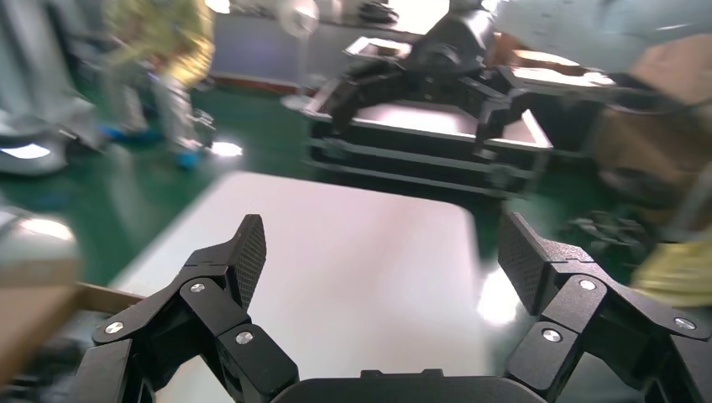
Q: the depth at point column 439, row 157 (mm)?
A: The camera is 2037mm from point column 439, row 157.
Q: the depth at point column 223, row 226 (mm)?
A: The camera is 709mm from point column 223, row 226.
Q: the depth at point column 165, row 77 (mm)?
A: The camera is 2106mm from point column 165, row 77.
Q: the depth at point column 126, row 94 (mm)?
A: The camera is 2444mm from point column 126, row 94.
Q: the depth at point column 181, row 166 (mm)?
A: The camera is 2374mm from point column 181, row 166.
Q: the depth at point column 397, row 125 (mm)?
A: The camera is 1992mm from point column 397, row 125.
